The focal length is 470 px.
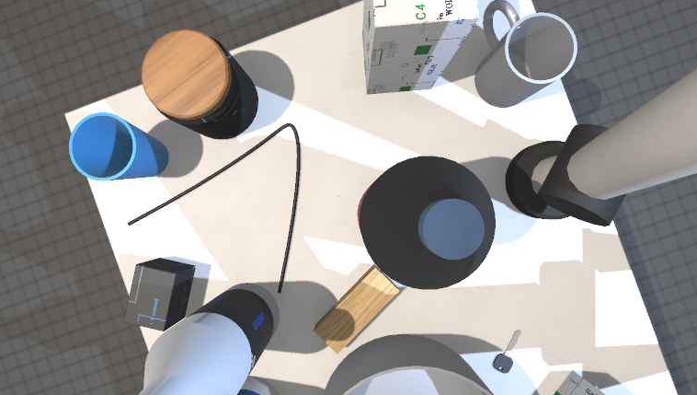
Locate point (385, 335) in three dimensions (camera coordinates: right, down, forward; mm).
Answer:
(43, 159, 540)

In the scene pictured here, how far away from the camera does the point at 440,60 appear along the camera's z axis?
0.432 m

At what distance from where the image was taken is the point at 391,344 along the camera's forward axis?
1.639 ft

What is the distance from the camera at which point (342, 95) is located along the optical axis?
544 mm

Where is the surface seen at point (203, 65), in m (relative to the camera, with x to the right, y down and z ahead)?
(-0.131, -0.119, 0.419)

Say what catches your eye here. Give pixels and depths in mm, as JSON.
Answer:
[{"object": "bottle", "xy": [418, 221], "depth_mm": 247}, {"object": "mug", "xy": [529, 52], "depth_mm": 517}, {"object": "key", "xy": [505, 357], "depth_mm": 535}, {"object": "jar", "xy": [199, 85], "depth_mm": 419}]

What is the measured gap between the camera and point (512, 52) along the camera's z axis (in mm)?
537

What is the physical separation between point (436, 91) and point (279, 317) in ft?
1.040

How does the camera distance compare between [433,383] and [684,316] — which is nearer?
[433,383]

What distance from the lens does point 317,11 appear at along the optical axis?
115.7cm

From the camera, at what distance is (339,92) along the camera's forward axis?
0.544 metres

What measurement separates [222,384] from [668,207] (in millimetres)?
1183

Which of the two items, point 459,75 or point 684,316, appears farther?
point 684,316

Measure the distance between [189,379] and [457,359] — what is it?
28.8cm

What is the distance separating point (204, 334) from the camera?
0.347 m

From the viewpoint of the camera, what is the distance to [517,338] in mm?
536

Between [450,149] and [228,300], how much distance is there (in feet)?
0.967
